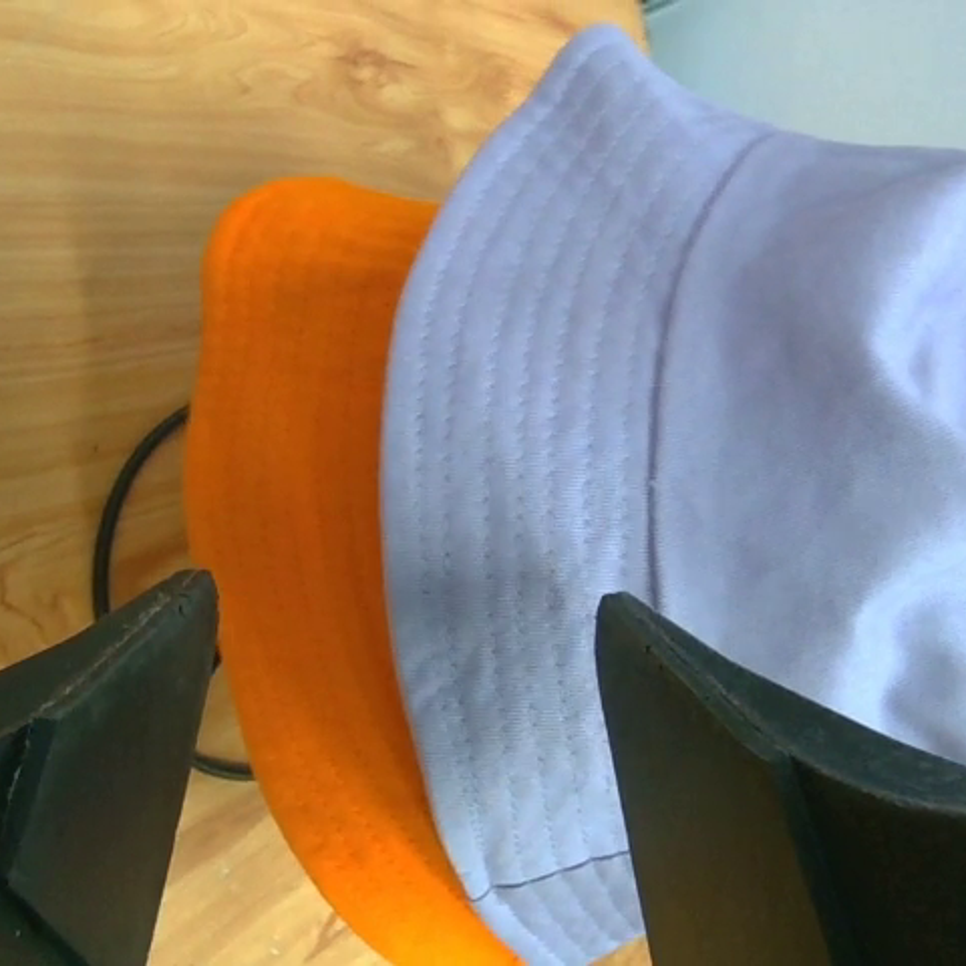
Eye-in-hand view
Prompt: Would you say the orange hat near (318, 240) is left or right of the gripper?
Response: Left.

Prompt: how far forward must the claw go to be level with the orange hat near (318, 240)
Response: 0.098 m.

